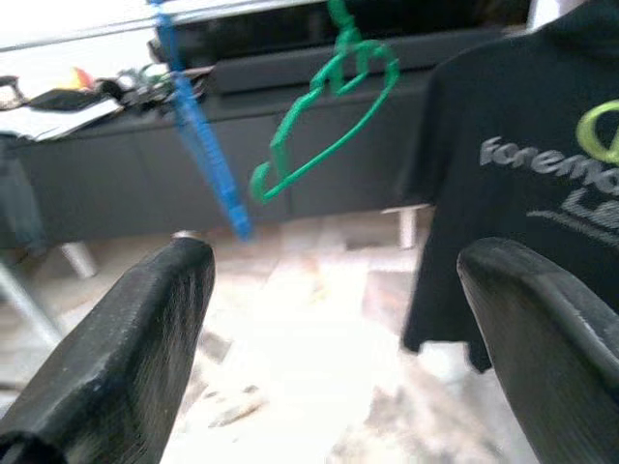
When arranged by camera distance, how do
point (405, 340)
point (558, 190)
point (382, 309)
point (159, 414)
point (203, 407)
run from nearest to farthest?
point (159, 414)
point (558, 190)
point (405, 340)
point (203, 407)
point (382, 309)

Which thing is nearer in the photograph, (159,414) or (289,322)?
(159,414)

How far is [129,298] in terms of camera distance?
6.7 centimetres

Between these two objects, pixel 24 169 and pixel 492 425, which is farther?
pixel 24 169

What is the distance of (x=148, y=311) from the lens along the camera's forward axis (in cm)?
6.5

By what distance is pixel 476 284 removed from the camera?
0.316 ft

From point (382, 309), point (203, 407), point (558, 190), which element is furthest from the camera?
point (382, 309)

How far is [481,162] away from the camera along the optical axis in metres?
0.50

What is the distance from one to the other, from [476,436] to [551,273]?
88.2cm

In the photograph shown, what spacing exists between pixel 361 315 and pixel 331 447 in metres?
0.35

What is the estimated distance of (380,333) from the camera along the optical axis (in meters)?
1.01

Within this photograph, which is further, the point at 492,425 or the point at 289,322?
the point at 289,322

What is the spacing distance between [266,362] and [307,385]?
122mm

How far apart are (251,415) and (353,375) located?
0.25 metres

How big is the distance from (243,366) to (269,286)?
27.2cm

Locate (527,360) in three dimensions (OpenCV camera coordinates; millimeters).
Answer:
(42, 25, 76)

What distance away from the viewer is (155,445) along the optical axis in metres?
0.07

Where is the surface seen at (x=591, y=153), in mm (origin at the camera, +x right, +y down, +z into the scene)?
(290, -80, 405)

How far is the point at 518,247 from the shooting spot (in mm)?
90

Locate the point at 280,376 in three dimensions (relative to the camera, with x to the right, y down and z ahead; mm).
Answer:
(-76, 352, 944)

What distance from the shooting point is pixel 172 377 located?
7.3 cm

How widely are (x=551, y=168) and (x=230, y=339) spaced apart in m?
0.86

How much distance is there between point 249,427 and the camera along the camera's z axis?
858 millimetres
